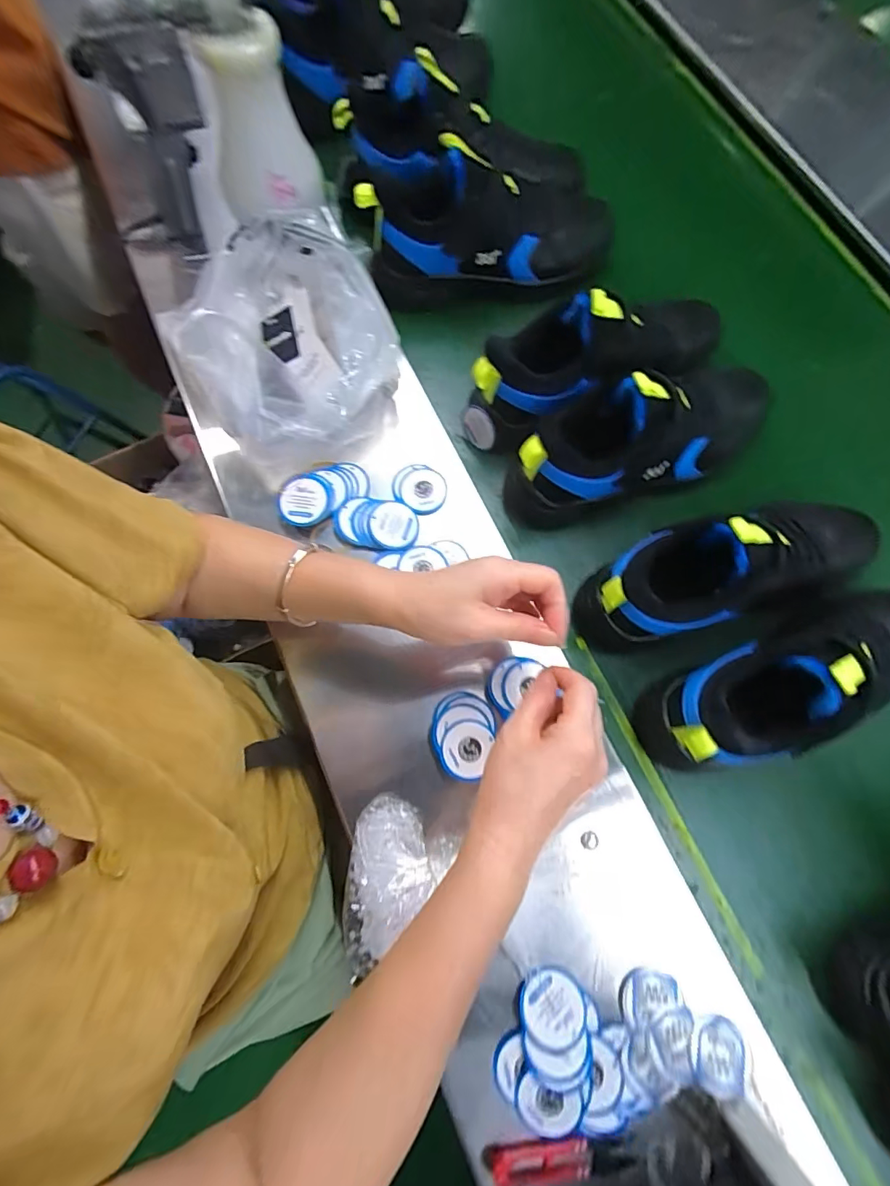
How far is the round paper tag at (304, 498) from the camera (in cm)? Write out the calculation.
Edge pixels: (304, 474), (304, 529)
Physical size ~ 5.4 cm
Size in pixels = 529 - 474 = 55 px
Focal length ~ 490 px
Distance = focal length * physical size / size in pixels = 490 * 5.4 / 55 = 48.1 cm
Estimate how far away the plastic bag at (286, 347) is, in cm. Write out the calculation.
Edge pixels: (232, 238), (341, 457)
Physical size ~ 24.0 cm
Size in pixels = sqrt((341 - 232)**2 + (457 - 238)**2) = 245 px
Distance = focal length * physical size / size in pixels = 490 * 24.0 / 245 = 48.0 cm
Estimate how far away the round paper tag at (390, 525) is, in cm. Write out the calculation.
Edge pixels: (368, 525), (419, 525)
Physical size ~ 5.0 cm
Size in pixels = 419 - 368 = 51 px
Distance = focal length * physical size / size in pixels = 490 * 5.0 / 51 = 48.0 cm
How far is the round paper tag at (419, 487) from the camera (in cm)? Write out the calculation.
Edge pixels: (391, 489), (447, 489)
Physical size ~ 5.7 cm
Size in pixels = 447 - 391 = 56 px
Distance = focal length * physical size / size in pixels = 490 * 5.7 / 56 = 49.9 cm
